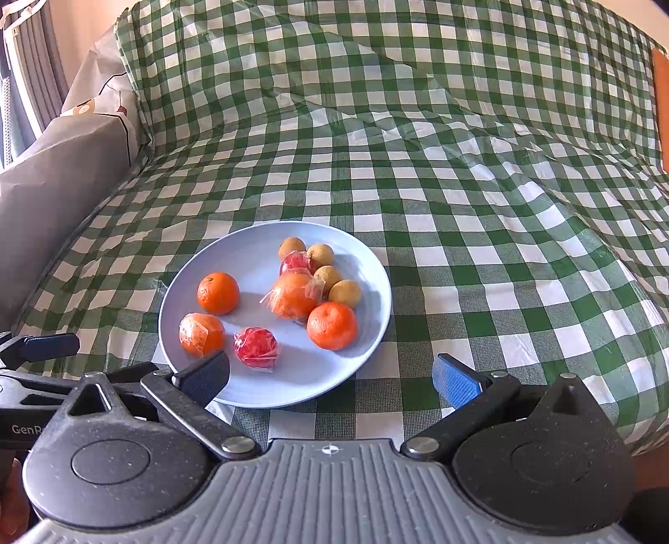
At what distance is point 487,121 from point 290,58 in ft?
1.31

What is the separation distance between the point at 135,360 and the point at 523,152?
1.932 ft

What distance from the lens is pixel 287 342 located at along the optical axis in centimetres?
24.5

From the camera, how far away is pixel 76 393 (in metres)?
0.07

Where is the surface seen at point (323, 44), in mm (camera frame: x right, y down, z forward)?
(-15, -458, 481)

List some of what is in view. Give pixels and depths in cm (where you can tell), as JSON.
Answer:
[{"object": "green checked cloth", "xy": [502, 209], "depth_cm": 36.1}, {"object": "pale blue plate", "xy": [251, 247], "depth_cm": 31.4}, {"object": "grey cushion", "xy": [50, 188]}]

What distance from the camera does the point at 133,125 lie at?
0.49 m

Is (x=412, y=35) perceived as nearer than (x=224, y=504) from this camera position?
No

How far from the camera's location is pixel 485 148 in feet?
1.40

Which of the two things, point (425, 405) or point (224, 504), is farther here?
point (425, 405)

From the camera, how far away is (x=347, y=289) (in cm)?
25.1

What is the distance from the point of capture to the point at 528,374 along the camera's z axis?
0.677ft

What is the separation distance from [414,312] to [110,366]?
284 mm

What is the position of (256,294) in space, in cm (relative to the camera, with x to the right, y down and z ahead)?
(-6.9, 1.3, 28.2)

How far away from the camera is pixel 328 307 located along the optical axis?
231 millimetres

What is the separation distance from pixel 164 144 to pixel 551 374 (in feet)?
2.50

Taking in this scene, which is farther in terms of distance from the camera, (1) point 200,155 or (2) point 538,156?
(1) point 200,155

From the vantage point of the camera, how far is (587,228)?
28.1 cm
